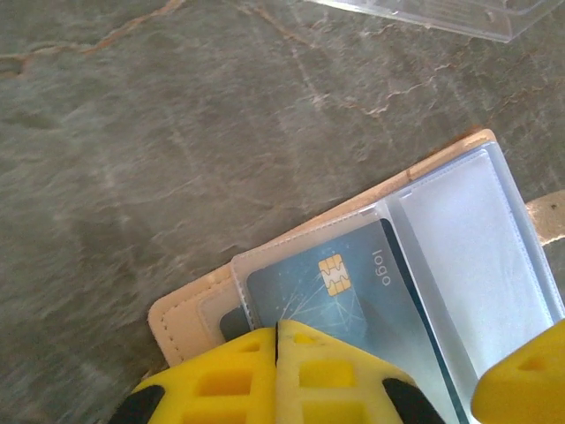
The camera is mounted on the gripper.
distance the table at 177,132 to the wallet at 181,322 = 51 millimeters.
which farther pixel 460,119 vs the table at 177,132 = Pixel 460,119.
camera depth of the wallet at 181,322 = 90 millimeters.
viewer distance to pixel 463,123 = 155 millimeters.
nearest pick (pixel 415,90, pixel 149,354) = Pixel 149,354.
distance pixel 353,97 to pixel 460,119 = 60 millimeters.
